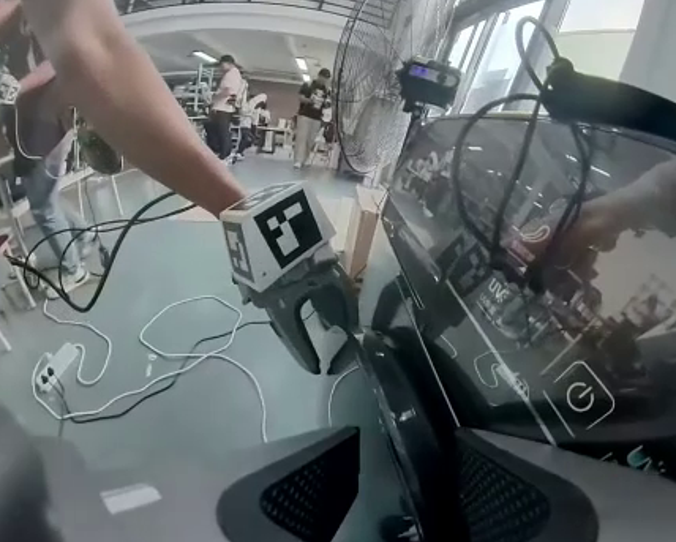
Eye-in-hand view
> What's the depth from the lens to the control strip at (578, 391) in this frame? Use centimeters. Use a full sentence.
The z-distance from the camera to the control strip at (578, 391) is 4.0 cm.
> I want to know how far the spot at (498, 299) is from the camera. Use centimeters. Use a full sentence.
The spot at (498, 299) appears at a camera distance of 9.0 cm.
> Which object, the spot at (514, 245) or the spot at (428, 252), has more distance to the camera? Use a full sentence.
When the spot at (514, 245) and the spot at (428, 252) are compared by camera distance, the farther is the spot at (428, 252).
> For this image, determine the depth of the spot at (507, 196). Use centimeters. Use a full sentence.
The z-distance from the camera to the spot at (507, 196) is 8.6 cm.
